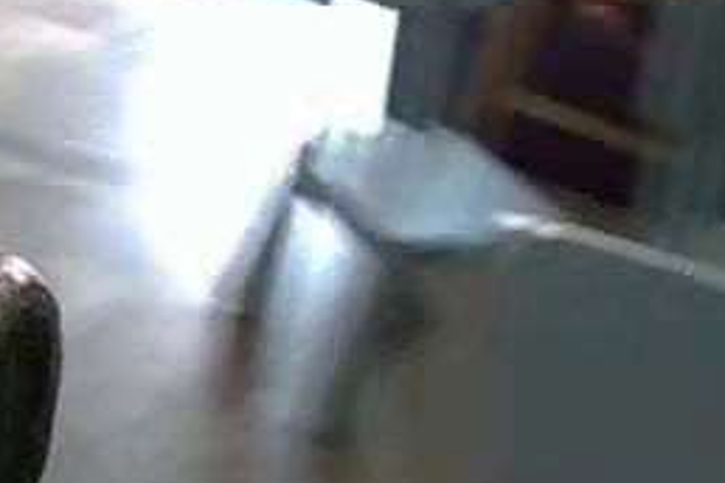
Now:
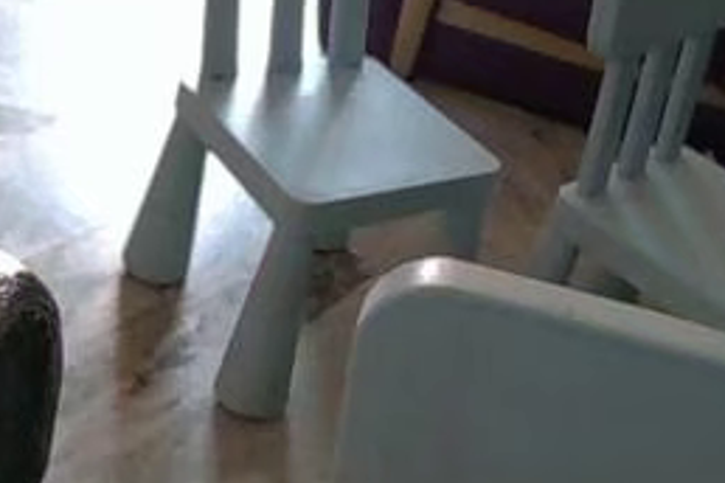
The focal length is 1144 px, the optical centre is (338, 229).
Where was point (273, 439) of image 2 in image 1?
[349, 456]
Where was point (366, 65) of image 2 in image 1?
[443, 133]
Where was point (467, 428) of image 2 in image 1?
[553, 338]
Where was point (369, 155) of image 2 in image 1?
[446, 205]
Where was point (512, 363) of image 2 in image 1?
[589, 286]
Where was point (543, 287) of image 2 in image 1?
[613, 233]
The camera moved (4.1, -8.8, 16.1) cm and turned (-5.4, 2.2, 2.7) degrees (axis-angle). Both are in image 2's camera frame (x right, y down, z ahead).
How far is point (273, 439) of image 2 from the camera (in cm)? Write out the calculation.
Match in image 1: (349, 456)
Lens distortion: small
Corrected for the turn = (349, 456) rotated by (5.4, -2.2, -2.7) degrees = (313, 346)
Disparity in y = 346 - 439 = -93 px
Pixels from centre = 346 - 229 = 117 px
Depth = (focal length × move down - pixels from centre × move ahead) / disparity = (1144 × (-8.8) - 117 × 16.1) / (-93) = (-10067.2 - 1883.7) / (-93) = -11950.9 / (-93) = 128.5 cm
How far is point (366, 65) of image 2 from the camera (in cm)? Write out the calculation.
Match in image 1: (443, 133)
Lens distortion: small
Corrected for the turn = (443, 133) rotated by (5.4, -2.2, -2.7) degrees = (393, 20)
Disparity in y = 20 - 65 = -45 px
Pixels from centre = 20 - 229 = -209 px
Depth = (focal length × move down - pixels from centre × move ahead) / disparity = (1144 × (-8.8) - (-209) × 16.1) / (-45) = (-10067.2 - (-3364.9)) / (-45) = -6702.3 / (-45) = 148.9 cm
